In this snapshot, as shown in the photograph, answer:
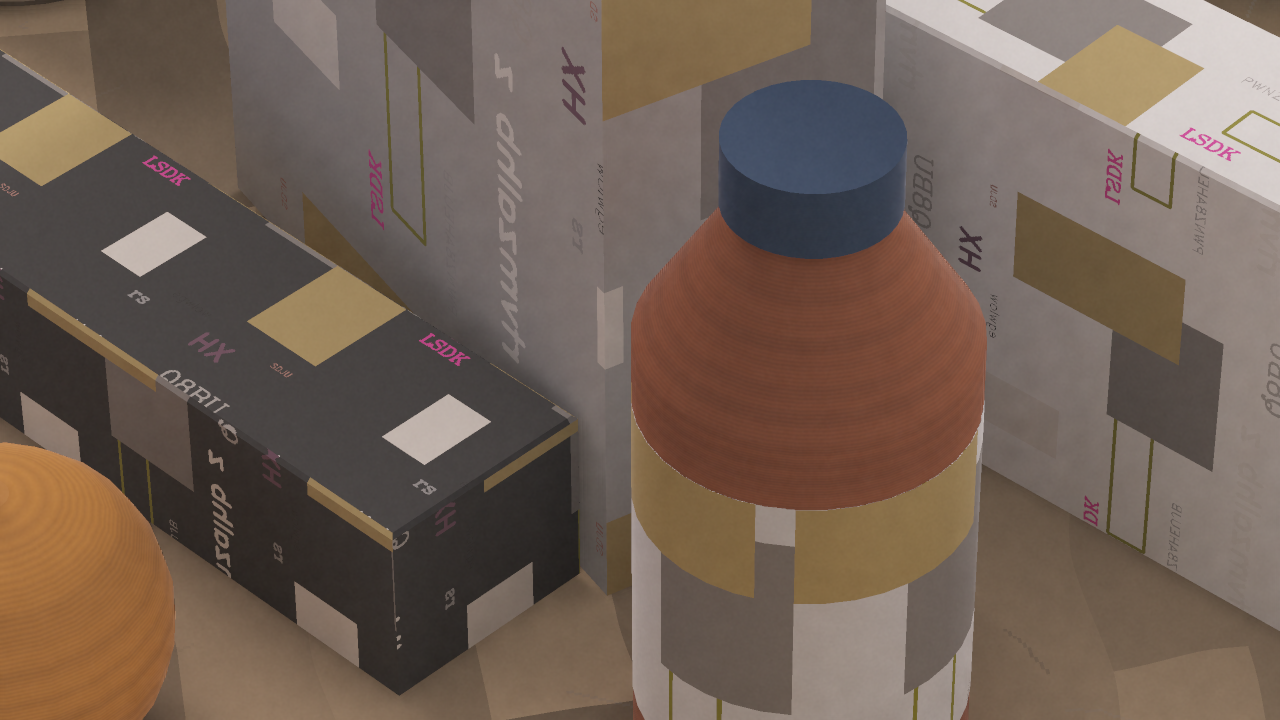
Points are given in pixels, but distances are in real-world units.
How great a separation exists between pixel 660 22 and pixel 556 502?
10.4cm

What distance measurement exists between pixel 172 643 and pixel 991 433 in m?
0.163

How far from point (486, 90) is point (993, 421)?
12.0 cm

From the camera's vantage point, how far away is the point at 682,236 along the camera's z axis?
0.911 meters

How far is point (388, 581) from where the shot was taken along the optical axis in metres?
0.917

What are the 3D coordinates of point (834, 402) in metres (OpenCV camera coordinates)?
(0.031, 0.007, 0.844)

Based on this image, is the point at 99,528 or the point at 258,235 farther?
the point at 258,235

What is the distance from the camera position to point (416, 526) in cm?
91.3

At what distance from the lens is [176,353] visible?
3.108 feet

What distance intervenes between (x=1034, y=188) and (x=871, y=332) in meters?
0.097

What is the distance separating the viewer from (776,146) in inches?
33.03

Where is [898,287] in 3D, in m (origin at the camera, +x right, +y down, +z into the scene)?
(0.041, -0.012, 0.846)

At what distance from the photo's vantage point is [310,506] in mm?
924

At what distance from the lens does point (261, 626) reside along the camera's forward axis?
37.33 inches

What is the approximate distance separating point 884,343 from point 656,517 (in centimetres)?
5.4

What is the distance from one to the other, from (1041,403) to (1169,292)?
48mm

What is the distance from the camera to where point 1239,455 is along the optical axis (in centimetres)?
92.9

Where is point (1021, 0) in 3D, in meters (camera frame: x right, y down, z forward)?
(0.068, -0.064, 0.937)

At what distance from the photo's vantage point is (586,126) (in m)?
0.891
